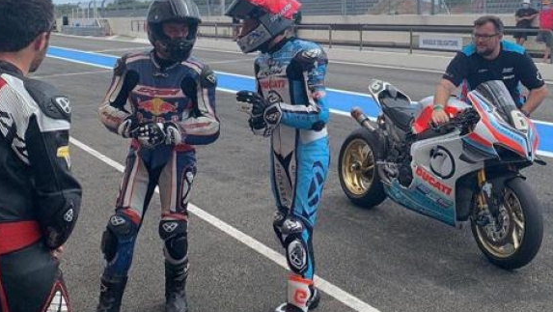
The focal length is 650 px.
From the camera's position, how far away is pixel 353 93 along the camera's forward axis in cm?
1523

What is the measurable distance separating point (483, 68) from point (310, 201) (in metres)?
2.69

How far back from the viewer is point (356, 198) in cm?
662

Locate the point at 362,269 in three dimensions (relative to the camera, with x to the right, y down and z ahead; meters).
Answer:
(0.67, 0.88, 5.06)

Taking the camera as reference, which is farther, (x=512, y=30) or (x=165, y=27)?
(x=512, y=30)

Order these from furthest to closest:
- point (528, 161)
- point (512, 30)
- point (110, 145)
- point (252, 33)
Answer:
point (512, 30)
point (110, 145)
point (528, 161)
point (252, 33)

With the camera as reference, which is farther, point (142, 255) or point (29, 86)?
point (142, 255)

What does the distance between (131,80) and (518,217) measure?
117 inches

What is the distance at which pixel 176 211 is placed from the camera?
423 centimetres

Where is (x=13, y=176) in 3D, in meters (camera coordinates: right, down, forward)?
(-0.96, 0.07, 2.40)

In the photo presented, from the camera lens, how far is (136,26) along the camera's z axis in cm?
4709

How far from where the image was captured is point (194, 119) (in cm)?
413

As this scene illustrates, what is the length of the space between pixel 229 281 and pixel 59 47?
32.0 meters

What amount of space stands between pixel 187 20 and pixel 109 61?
2229cm

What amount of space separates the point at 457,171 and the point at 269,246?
66.5 inches

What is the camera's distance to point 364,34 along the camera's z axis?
27.0 m

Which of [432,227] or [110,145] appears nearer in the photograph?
[432,227]

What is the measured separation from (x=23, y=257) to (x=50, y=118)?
532mm

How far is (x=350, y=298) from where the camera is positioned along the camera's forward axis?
14.9 ft

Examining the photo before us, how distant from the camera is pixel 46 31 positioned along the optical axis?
100 inches

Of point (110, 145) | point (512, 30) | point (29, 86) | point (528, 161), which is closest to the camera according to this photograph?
point (29, 86)

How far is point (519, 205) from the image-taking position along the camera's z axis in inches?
189

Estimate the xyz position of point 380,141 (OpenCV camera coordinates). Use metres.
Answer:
(1.01, -0.14, 6.31)
